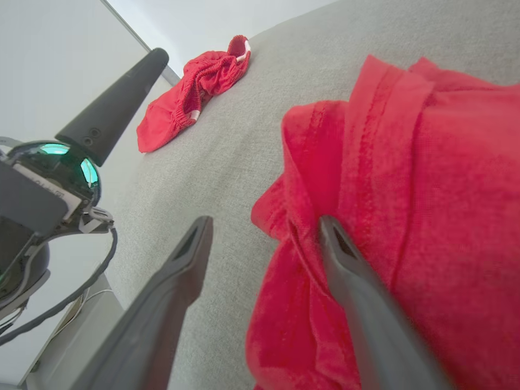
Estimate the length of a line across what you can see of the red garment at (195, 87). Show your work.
Real span ≈ 23.6 cm
Edge pixels: (138, 145), (246, 38)
Apparent span = sqrt((246 - 138)^2 + (145 - 38)^2) = 152 px
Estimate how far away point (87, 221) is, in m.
0.137
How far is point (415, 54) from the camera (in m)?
0.175
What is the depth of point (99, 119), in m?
0.145
